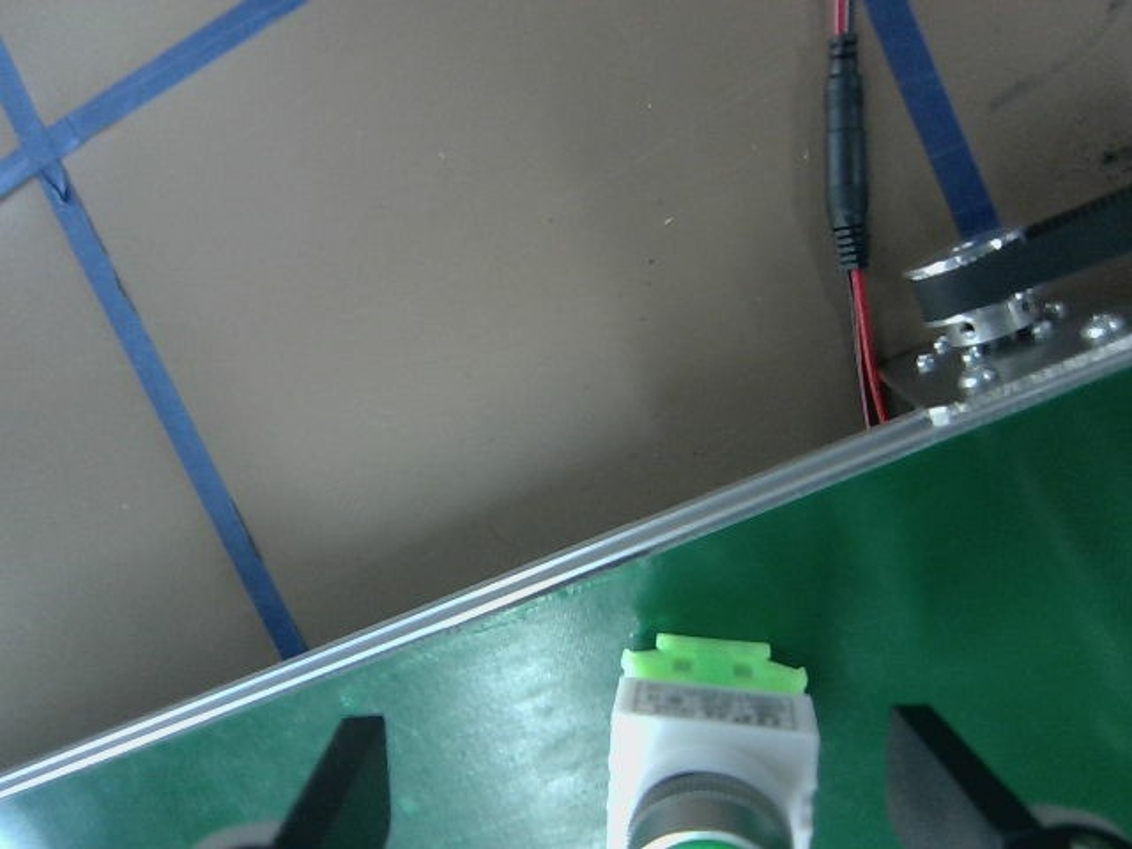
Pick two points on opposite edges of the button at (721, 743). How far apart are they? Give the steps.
Physical size ≈ 4.6 cm
Edges: (611, 740), (819, 747)
Apparent size = sqrt((819 - 611)^2 + (747 - 740)^2) = 208 px
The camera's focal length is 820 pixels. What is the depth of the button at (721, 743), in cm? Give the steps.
Distance = focal length * physical size / apparent size = 820 * 4.6 / 208 = 18.1 cm
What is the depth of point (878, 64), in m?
0.215
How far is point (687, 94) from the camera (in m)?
0.224
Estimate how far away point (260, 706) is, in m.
0.201
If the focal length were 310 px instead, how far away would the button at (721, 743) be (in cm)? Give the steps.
Distance = focal length * physical size / apparent size = 310 * 4.6 / 208 = 6.9 cm
